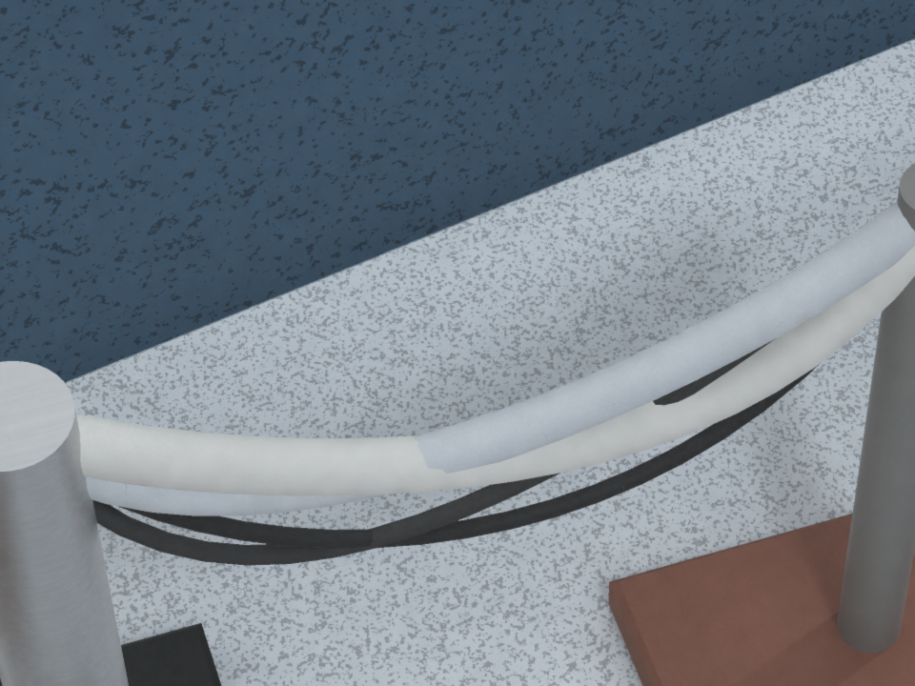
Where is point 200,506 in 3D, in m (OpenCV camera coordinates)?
(-0.057, 0.037, 0.704)

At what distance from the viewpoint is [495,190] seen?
4.062 ft

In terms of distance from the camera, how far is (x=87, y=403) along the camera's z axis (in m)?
0.922

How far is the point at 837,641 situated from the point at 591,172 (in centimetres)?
19.2

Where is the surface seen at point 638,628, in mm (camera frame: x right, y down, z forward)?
(49, 78, 854)

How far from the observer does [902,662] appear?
0.845 meters

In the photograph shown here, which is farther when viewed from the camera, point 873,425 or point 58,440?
point 873,425

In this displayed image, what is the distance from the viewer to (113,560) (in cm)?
88.8

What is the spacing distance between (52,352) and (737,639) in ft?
1.340

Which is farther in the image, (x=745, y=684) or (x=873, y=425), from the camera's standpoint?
(x=745, y=684)

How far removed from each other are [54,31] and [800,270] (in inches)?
16.10

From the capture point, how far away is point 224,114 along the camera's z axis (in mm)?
1129

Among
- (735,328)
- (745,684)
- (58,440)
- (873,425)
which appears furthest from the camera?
(745,684)

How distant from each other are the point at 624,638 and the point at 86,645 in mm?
197

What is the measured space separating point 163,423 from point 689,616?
16.9 cm

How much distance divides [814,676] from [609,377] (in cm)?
15.6

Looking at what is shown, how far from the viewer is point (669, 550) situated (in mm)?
887

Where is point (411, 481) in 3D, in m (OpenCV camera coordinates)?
(-0.011, 0.032, 0.721)

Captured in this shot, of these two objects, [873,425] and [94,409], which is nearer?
[873,425]

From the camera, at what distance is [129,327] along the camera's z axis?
119.2 cm

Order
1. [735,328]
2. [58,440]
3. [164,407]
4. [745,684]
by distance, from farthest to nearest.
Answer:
[164,407], [745,684], [735,328], [58,440]

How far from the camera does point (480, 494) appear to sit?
745 mm

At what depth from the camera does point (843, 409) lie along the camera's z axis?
0.916 metres
